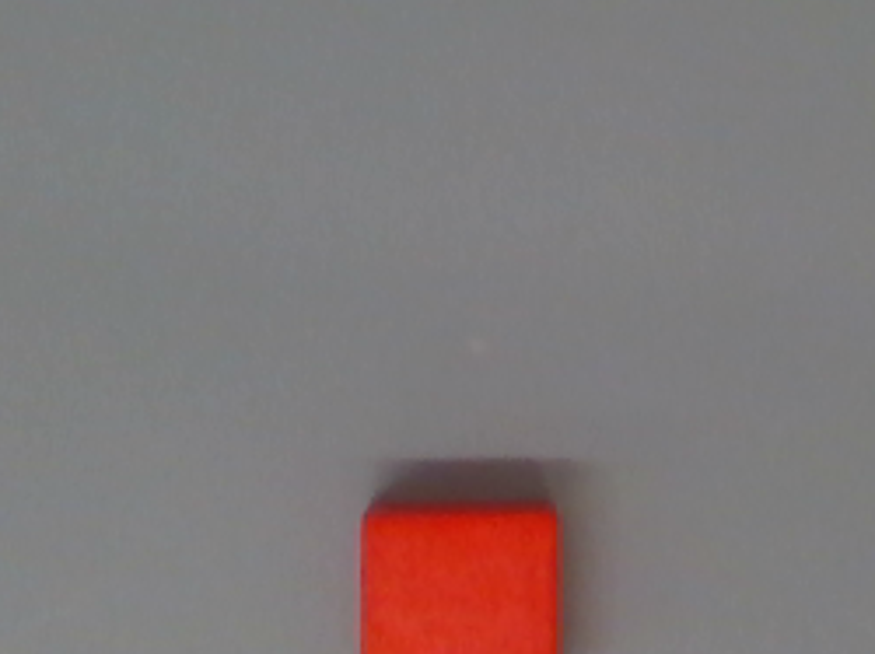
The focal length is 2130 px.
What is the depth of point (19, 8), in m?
0.492
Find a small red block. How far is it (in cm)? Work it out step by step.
Position in the image: (453, 578)
Edge pixels: (362, 605), (558, 605)
Apparent size = 558 - 362 = 196 px
Physical size ≈ 4.4 cm
Depth = focal length × physical size / apparent size = 2130 × 4.4 / 196 = 47.8 cm
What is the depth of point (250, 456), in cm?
49.8
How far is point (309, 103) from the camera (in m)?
0.497
